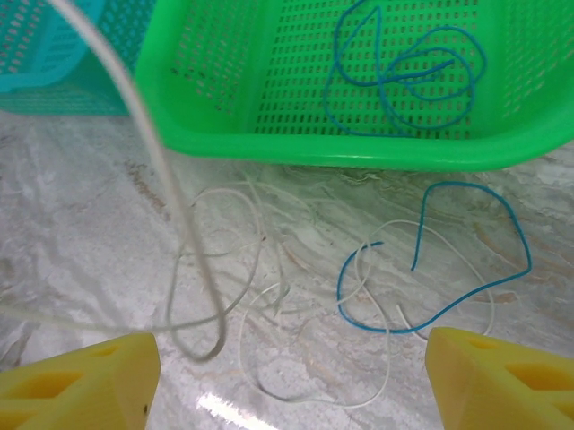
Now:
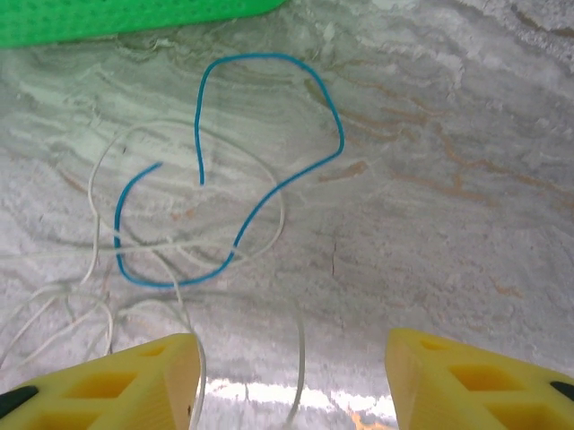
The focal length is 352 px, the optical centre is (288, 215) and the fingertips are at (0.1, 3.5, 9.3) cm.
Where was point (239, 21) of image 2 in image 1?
[430, 172]
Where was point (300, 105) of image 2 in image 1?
[468, 240]
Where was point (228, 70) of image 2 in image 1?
[415, 203]
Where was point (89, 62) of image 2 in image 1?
[318, 179]
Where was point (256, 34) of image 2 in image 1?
[441, 183]
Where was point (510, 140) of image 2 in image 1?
out of view
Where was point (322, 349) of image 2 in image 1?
out of view
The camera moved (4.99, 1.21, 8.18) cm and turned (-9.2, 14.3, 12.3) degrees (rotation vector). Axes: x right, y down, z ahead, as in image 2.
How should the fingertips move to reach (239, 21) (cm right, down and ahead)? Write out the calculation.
Same point in image 1: (430, 172)
Lens distortion: small
Corrected for the turn = (430, 172) rotated by (9.2, -14.3, -12.3) degrees = (321, 98)
Parallax in x = 321 - 239 = 82 px
Pixels from centre = 321 - 288 = 33 px
Depth = (focal length × move right - pixels from centre × move ahead) / parallax = (352 × 4.99 - 33 × 8.18) / 82 = (1756.48 - 269.94) / 82 = 1486.54 / 82 = 18.1 cm
Right of the camera = (x - centre x) × depth / focal length = (239 - 288) × 18.1 / 352 = -2.5 cm
Down from the camera = (y - centre y) × depth / focal length = (21 - 215) × 18.1 / 352 = -10.0 cm
From the fingertips = (right, down, depth) - fingertips = (-2.5, -10.0, 18.1) - (0.1, 3.5, 9.3) = (-2.6, -13.5, 8.8) cm
Between the fingers? no
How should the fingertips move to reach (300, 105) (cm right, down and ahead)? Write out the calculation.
Same point in image 1: (468, 240)
Lens distortion: small
Corrected for the turn = (468, 240) rotated by (9.2, -14.3, -12.3) degrees = (365, 157)
Parallax in x = 365 - 300 = 65 px
Pixels from centre = 365 - 288 = 77 px
Depth = (focal length × move right - pixels from centre × move ahead) / parallax = (352 × 4.99 - 77 × 8.18) / 65 = (1756.48 - 629.86) / 65 = 1126.62 / 65 = 17.3 cm
Right of the camera = (x - centre x) × depth / focal length = (300 - 288) × 17.3 / 352 = 0.6 cm
Down from the camera = (y - centre y) × depth / focal length = (105 - 215) × 17.3 / 352 = -5.4 cm
From the fingertips = (right, down, depth) - fingertips = (0.6, -5.4, 17.3) - (0.1, 3.5, 9.3) = (0.5, -8.9, 8.0) cm
Between the fingers? no
